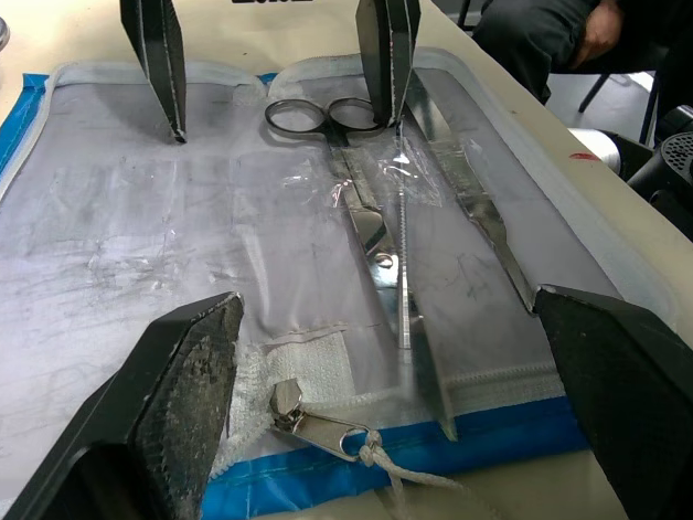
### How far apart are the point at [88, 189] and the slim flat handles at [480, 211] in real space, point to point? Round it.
They're about 12 centimeters apart.

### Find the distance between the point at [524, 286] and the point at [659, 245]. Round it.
Roughly 5 centimeters.

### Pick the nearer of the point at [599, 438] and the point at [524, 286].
The point at [599, 438].

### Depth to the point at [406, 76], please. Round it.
I'd say 15 centimeters.

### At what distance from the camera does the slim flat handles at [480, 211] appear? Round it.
Its depth is about 13 centimeters.

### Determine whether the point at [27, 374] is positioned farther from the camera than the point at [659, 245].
No.

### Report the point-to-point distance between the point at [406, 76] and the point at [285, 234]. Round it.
The distance is about 7 centimeters.

